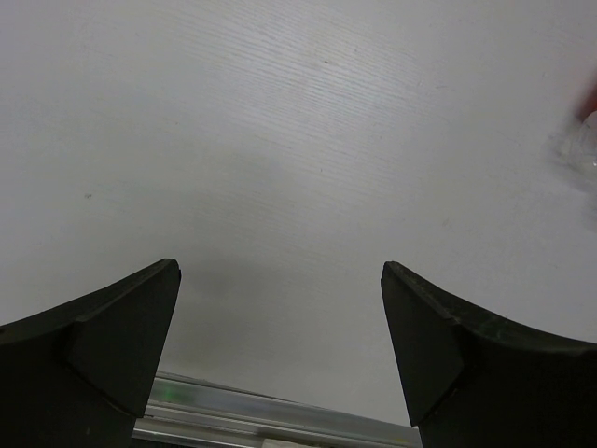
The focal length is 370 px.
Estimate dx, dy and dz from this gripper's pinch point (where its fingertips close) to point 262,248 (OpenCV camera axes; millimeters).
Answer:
(-19, 1, 161)

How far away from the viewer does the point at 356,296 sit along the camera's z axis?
1.075ft

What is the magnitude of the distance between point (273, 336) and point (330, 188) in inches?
5.51

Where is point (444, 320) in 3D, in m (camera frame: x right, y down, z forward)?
(0.037, 0.022, 0.088)

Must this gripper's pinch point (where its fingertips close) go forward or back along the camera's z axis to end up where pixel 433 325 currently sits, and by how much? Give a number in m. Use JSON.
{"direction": "back", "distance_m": 0.055}

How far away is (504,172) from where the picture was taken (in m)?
0.32

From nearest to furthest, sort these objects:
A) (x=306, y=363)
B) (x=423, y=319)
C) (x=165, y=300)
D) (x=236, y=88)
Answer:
(x=423, y=319)
(x=165, y=300)
(x=236, y=88)
(x=306, y=363)

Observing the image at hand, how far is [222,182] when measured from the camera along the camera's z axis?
29.7 cm

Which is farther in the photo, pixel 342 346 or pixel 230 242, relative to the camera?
pixel 342 346

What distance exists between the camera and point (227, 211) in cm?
30.2

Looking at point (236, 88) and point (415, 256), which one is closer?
point (236, 88)

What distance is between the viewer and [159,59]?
0.904 feet

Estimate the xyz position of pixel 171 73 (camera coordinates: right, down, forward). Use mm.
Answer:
(-92, -118, 278)

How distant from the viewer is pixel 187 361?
1.056 feet

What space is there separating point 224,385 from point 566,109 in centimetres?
39.1

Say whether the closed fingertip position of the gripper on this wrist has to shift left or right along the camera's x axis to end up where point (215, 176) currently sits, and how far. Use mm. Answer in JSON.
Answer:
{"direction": "left", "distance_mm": 56}

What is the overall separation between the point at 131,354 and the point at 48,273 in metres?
0.24

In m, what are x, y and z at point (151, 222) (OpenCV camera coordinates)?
(-0.114, -0.004, 0.297)

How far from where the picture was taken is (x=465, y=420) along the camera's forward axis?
3.03 inches

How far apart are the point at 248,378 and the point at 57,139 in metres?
0.25

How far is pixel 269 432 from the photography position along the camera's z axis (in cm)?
34.7

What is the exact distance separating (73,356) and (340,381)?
301 mm

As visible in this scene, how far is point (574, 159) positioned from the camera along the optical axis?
1.072ft

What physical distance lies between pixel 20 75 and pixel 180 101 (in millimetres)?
117

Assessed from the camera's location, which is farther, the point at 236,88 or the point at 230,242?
the point at 230,242

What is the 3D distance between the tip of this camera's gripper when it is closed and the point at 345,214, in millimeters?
173

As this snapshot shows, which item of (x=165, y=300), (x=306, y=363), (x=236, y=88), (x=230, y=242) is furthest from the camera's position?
(x=306, y=363)
